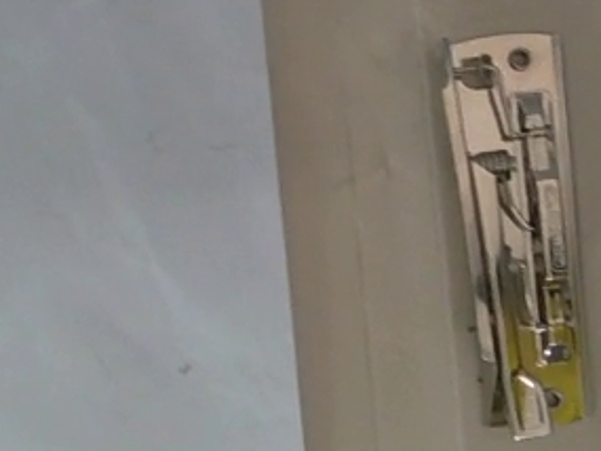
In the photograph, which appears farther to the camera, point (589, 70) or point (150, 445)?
point (589, 70)

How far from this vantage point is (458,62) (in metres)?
0.218

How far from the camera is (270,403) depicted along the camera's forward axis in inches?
8.17

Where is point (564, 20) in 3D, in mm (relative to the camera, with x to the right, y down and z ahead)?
(68, -54, 223)

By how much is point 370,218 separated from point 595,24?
8.0cm

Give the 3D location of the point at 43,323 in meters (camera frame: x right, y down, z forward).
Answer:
(-0.064, 0.024, 0.199)

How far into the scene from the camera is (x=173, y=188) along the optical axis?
20.5cm

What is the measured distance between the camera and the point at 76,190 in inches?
7.94

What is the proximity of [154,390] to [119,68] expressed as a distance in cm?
8.1

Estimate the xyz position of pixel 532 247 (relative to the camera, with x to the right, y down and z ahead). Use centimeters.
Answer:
(5.9, 0.6, 21.9)

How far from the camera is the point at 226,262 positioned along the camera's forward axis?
0.679 ft

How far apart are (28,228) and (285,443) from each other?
0.084 m

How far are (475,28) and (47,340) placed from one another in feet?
0.443

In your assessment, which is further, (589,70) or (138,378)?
(589,70)

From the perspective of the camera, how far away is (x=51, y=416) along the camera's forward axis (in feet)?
0.652

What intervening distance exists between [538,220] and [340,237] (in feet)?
0.171

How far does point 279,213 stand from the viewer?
209 mm

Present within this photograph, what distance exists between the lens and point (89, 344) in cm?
20.1

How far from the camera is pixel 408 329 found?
21.4 cm
